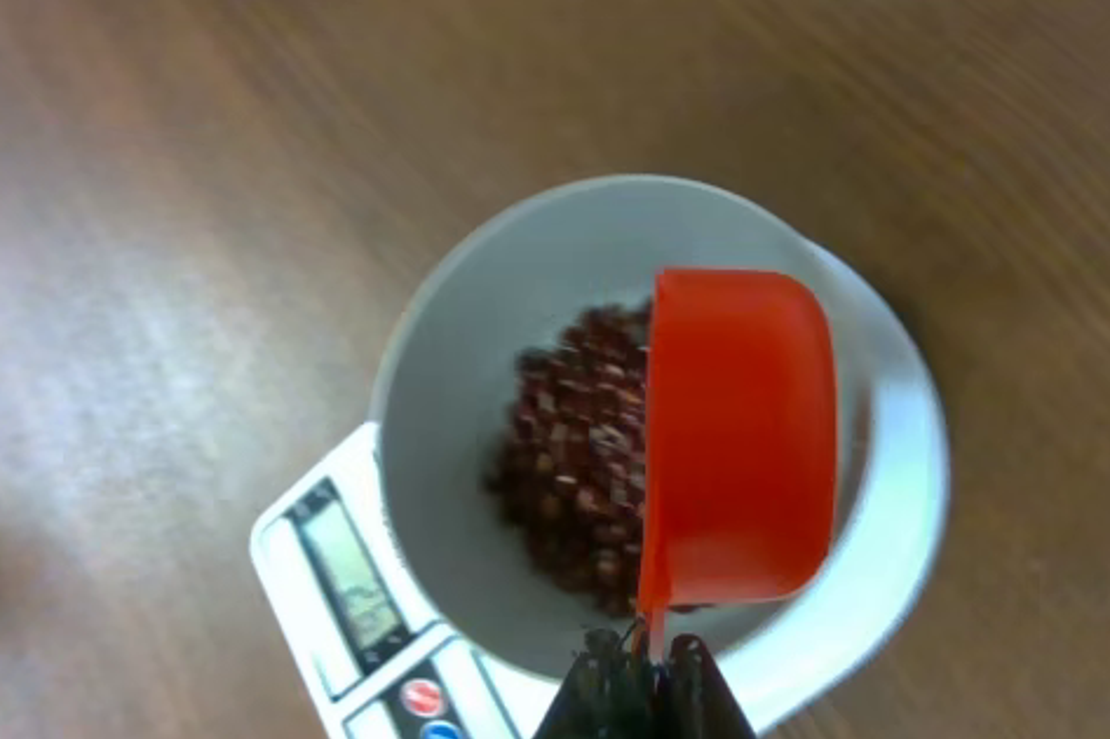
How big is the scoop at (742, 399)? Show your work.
True size ~ 5.4 cm
Opposite edges: (734, 602), (748, 272)
Size in pixels = sqrt((748 - 734)**2 + (602 - 272)**2) = 330 px
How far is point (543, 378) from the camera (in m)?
0.222
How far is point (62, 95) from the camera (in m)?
0.387
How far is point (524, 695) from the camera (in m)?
0.227
